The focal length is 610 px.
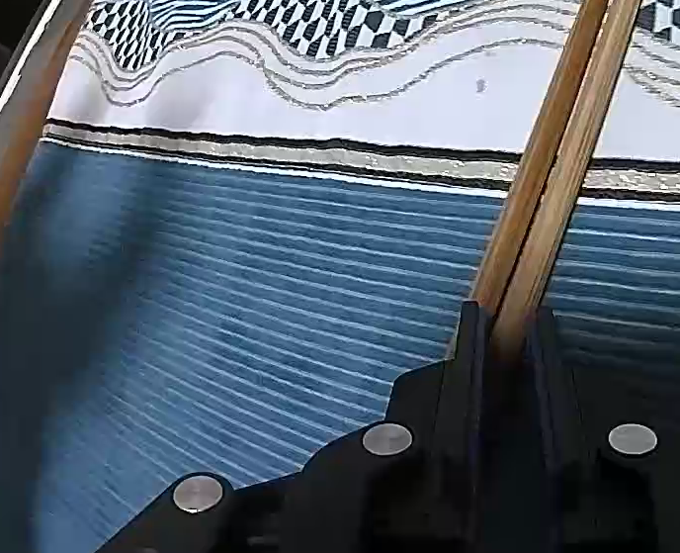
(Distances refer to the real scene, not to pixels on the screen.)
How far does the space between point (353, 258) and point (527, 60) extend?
0.07 metres

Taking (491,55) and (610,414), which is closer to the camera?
(610,414)

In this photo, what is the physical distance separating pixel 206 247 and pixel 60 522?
127 millimetres

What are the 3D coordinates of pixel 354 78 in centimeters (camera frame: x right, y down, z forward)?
(0.3, -6.0, 18.2)

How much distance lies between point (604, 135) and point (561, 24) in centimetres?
3.8

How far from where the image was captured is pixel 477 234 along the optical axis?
144 millimetres

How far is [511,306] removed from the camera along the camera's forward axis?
129 millimetres

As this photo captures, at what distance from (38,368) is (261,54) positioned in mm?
161

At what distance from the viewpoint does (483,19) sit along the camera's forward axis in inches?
6.37

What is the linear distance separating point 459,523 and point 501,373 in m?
0.06

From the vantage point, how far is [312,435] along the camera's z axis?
6.10 inches

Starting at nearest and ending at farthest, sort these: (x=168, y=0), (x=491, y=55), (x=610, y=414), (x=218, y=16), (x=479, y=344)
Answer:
(x=610, y=414) < (x=479, y=344) < (x=491, y=55) < (x=218, y=16) < (x=168, y=0)

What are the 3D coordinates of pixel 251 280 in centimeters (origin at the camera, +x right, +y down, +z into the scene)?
(-2.7, 0.2, 18.1)

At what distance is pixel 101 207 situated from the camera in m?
0.24

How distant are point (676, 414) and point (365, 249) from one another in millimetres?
88

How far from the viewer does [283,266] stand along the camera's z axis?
0.578ft

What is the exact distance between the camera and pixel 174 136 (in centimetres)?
22.7

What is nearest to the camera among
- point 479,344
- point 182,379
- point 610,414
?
point 610,414

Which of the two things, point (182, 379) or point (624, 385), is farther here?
point (182, 379)

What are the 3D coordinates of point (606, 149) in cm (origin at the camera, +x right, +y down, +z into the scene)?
(6.2, -2.9, 13.1)

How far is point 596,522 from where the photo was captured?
0.222ft

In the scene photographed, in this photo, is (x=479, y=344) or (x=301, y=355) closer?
(x=479, y=344)

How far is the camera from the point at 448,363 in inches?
4.01
